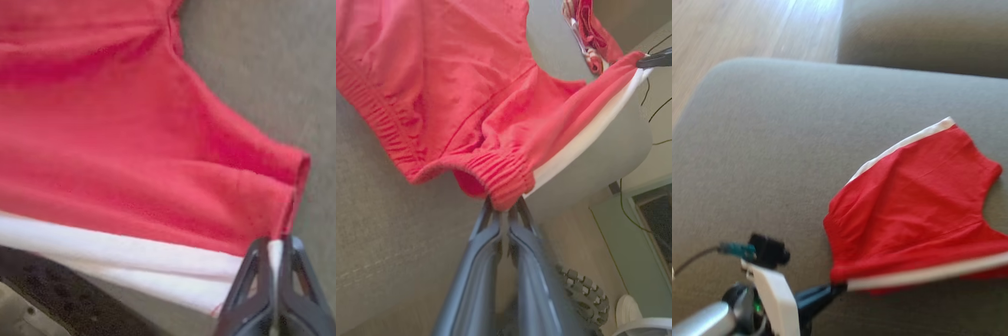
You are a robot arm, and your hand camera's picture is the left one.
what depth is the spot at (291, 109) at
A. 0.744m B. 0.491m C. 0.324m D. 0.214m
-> D.
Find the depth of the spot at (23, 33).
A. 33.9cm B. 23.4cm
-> B.
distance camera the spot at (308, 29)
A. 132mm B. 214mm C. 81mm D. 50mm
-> B.
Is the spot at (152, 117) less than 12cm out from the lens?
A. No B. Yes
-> A.
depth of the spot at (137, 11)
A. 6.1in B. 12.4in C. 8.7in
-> C.
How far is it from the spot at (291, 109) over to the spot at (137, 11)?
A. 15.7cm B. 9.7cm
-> B.
